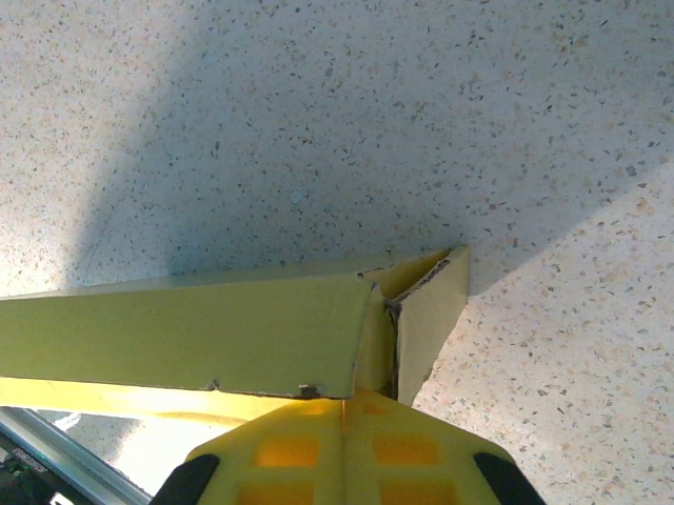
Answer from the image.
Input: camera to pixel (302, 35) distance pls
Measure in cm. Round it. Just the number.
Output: 23
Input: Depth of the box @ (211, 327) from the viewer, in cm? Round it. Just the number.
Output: 11
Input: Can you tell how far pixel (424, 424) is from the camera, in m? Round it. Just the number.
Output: 0.07
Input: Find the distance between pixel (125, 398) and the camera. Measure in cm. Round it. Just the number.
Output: 11
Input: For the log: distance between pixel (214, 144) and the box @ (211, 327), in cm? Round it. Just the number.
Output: 19
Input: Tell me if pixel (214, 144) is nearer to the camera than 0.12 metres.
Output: No
